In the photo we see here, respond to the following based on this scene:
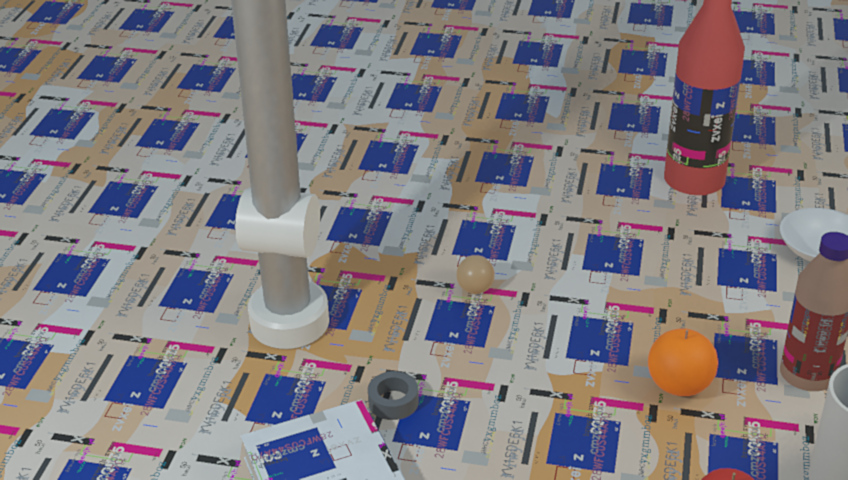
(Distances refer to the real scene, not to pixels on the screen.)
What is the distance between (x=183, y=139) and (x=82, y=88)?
21.4cm

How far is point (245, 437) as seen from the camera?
3.994ft

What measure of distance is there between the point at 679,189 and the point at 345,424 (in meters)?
0.574

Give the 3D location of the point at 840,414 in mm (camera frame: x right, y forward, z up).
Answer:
(365, 1122, -153)

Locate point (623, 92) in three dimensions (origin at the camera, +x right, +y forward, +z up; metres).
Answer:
(0.276, 1.769, 0.204)

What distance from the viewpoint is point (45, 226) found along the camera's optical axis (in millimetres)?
1546

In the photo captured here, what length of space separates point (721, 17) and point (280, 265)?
0.573 metres

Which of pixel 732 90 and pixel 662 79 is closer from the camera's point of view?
pixel 732 90

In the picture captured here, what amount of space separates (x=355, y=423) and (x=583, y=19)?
92.9 centimetres

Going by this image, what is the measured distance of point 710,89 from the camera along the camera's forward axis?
1480 mm

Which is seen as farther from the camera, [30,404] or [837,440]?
[30,404]

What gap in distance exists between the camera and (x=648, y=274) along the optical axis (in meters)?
1.450

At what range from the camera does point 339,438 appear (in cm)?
121.4

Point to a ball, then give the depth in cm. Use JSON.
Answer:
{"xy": [475, 274], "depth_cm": 140.1}

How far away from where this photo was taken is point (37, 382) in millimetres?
1329

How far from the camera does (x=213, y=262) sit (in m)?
1.484

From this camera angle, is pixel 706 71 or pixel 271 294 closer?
pixel 271 294

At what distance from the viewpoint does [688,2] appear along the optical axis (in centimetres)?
197.9

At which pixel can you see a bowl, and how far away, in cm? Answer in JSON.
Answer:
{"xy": [810, 229], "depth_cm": 149.9}
